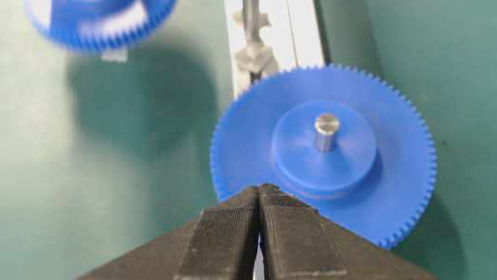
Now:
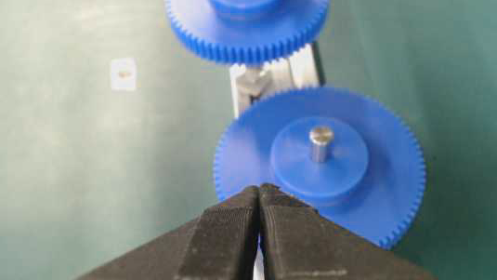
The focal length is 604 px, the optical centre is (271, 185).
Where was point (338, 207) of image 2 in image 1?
[344, 201]
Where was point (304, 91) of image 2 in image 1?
[309, 71]
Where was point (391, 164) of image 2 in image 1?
[400, 154]
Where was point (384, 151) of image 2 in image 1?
[393, 139]
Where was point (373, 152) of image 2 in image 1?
[382, 140]
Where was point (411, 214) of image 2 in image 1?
[421, 209]
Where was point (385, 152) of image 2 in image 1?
[395, 141]
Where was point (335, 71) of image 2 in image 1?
[341, 45]
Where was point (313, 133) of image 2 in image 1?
[318, 121]
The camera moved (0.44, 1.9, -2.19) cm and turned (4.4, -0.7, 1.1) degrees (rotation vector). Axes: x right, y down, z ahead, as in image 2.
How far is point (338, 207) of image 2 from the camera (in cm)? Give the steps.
Match in image 1: (344, 201)
Lens distortion: small
Corrected for the turn = (344, 201) rotated by (-4.4, 0.7, -1.1) degrees = (353, 246)
Disparity in y = 246 - 207 = 39 px
Pixels from centre = 246 - 185 = 61 px
Depth = (focal length · move down - pixels from centre · move ahead) / disparity = (604 · 1.9 - 61 · (-2.19)) / 39 = (1147.6 - (-133.59)) / 39 = 1281.19 / 39 = 32.9 cm
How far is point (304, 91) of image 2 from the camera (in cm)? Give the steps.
Match in image 1: (309, 71)
Lens distortion: small
Corrected for the turn = (309, 71) rotated by (-4.4, 0.7, -1.1) degrees = (314, 118)
Disparity in y = 118 - 91 = 27 px
Pixels from centre = 118 - 185 = -67 px
Depth = (focal length · move down - pixels from centre · move ahead) / disparity = (604 · 1.9 - (-67) · (-2.19)) / 27 = (1147.6 - 146.73) / 27 = 1000.87 / 27 = 37.1 cm
